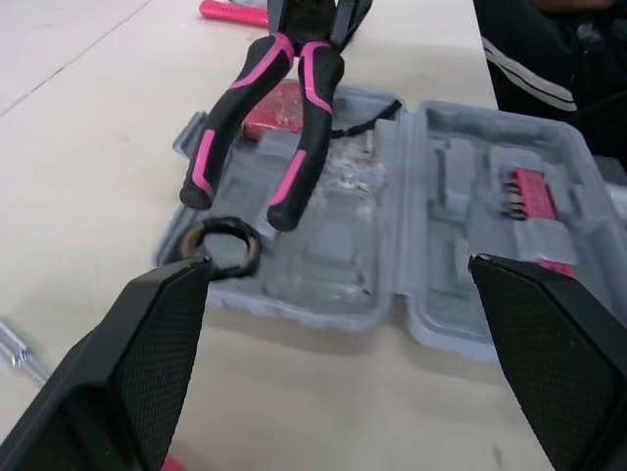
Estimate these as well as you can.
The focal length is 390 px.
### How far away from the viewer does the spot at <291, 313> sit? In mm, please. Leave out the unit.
181

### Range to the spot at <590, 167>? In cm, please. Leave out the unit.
26.2

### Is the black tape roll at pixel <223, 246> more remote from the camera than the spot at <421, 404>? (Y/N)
Y

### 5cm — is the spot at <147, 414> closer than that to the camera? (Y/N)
N

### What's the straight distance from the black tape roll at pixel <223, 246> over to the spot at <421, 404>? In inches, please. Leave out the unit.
4.8

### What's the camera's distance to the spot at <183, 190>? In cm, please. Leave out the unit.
16.3

